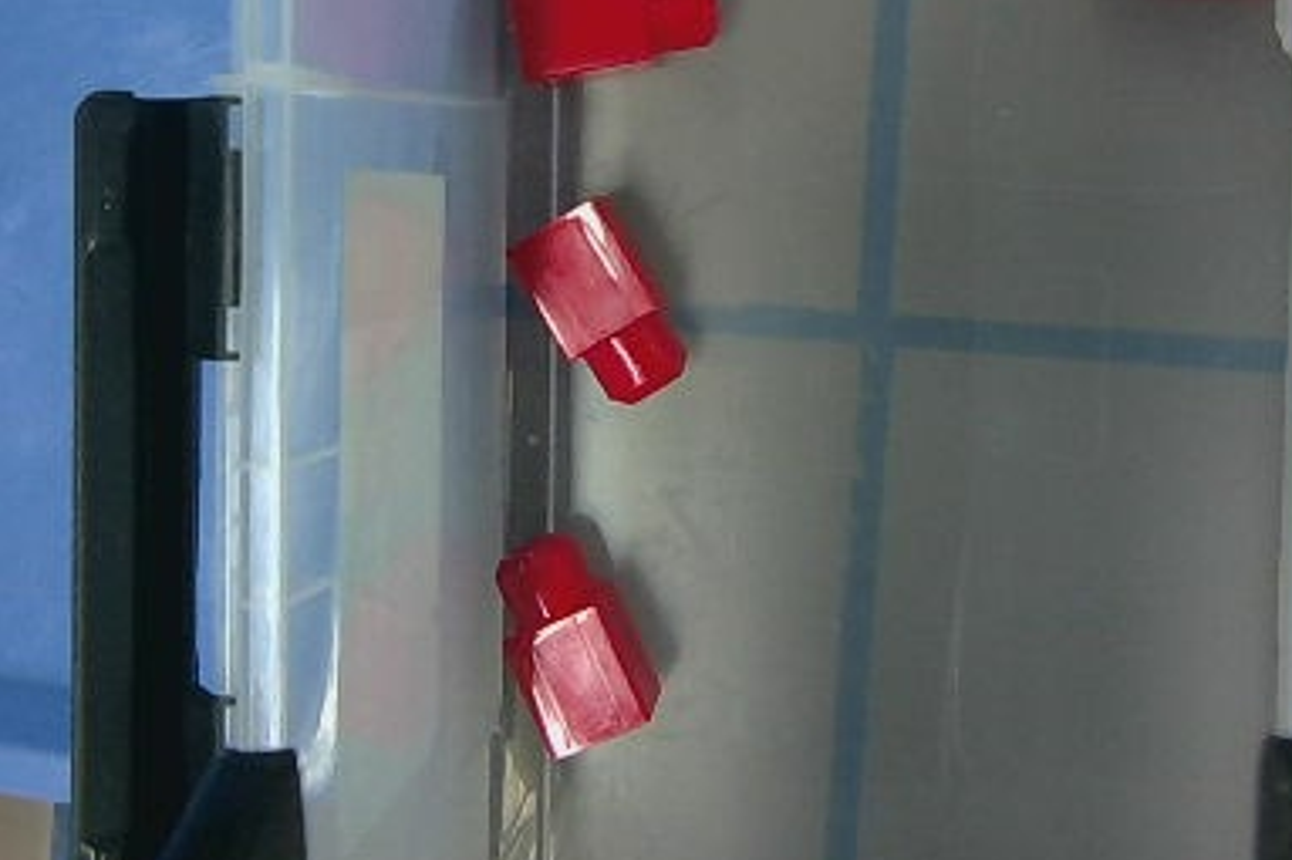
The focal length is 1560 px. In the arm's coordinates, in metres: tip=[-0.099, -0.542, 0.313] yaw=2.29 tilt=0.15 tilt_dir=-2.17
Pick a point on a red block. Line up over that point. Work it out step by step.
Red block: pixel (578, 655)
Spot straight below the gripper: (740, 437)
Gap right in the image: about -0.047 m
Gap up in the image: about -0.057 m
Image right, in the arm's axes = (cos(yaw), sin(yaw)) = (cos(2.29), sin(2.29)) = (-0.659, 0.752)
Image up, in the arm's axes = (-sin(yaw), cos(yaw)) = (-0.752, -0.659)
Move = gap right * image right + gap up * image up = -0.047 * (-0.659, 0.752) + (-0.057) * (-0.752, -0.659) = (0.074, 0.002) m
New position = tip + move = (-0.099, -0.542) + (0.074, 0.002) = (-0.025, -0.540) m
Length of the move = sqrt(0.074^2 + 0.002^2) = 0.074 m
Lined up before moving (within 0.02 m)? 0.074 >= 0.02, so no
